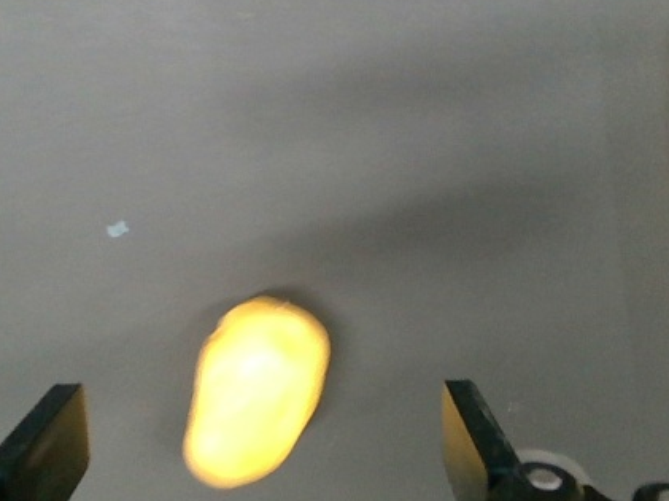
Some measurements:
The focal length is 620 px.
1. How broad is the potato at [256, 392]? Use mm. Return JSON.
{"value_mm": 63}
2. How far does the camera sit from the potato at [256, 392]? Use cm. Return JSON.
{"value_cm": 28.7}
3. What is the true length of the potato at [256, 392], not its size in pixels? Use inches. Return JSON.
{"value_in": 3.6}
